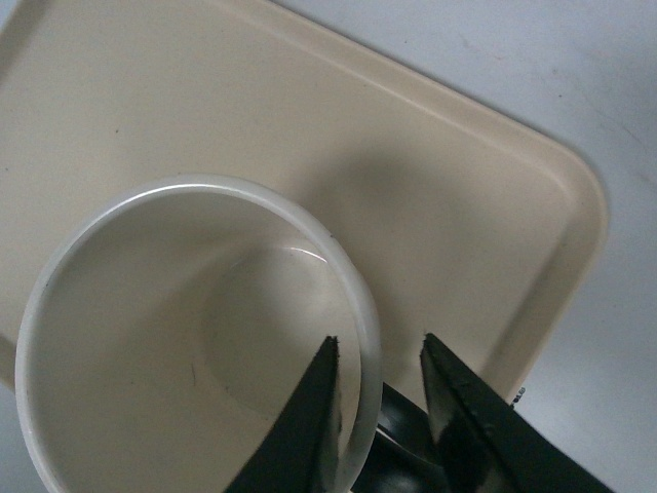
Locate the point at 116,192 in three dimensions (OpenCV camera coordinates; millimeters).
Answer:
(-108, -30, 205)

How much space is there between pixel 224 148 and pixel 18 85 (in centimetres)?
12.9

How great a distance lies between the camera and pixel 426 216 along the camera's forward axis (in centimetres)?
17.9

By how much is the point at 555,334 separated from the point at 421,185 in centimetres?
8.4

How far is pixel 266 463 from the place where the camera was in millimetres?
64

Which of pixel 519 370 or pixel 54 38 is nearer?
pixel 519 370

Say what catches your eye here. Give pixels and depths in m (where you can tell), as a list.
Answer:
- handle (395,430)
- mug (175,340)
- plate (441,176): 0.180 m

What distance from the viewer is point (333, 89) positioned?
7.56 inches

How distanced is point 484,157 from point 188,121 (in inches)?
5.60

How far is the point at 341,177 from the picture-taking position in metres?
0.187

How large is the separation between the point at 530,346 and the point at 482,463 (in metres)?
0.117

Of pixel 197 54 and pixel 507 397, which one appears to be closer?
pixel 507 397

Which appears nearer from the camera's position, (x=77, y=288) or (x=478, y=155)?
(x=77, y=288)

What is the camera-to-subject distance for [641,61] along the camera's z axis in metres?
0.174

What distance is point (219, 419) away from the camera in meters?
0.160

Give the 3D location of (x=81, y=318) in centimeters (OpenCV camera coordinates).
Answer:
(-7.1, 1.9, 11.5)

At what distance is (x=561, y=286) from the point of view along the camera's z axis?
16.6 cm

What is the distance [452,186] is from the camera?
179mm
